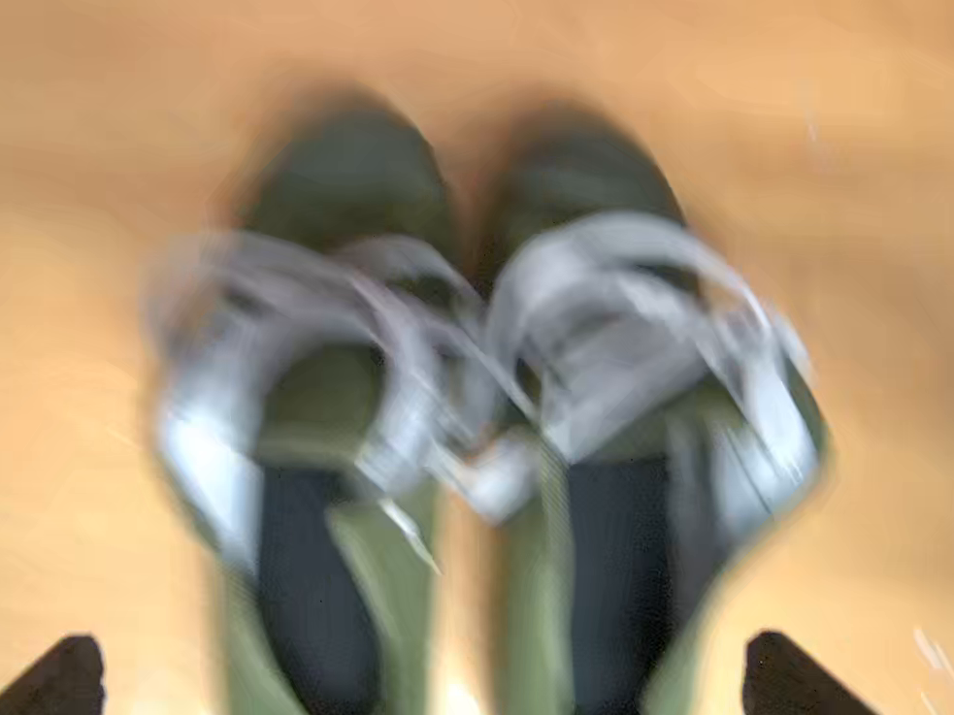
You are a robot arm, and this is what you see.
To center on the black insole at column 317, row 621, the arm must translate left.
The separation between the fingertips and the shoe at column 343, row 536 measures 13.3 centimeters.
The forward offset of the black insole at column 317, row 621 from the gripper's fingertips along the approach axis is 8.9 centimeters.
